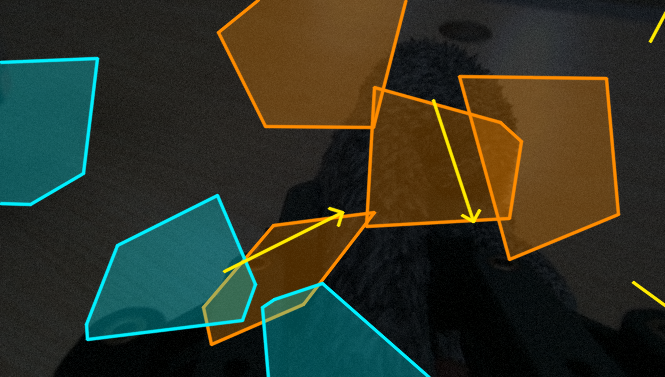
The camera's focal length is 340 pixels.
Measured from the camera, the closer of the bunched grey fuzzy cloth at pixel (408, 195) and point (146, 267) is the bunched grey fuzzy cloth at pixel (408, 195).
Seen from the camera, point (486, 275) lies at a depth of 6.7 cm.
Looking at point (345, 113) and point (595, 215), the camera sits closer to point (595, 215).
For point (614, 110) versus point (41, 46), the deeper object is point (41, 46).
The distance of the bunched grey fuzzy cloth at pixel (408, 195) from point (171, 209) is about 15.3 cm.
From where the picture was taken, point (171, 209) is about 18.6 cm away.
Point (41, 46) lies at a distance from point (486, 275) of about 43.0 cm.
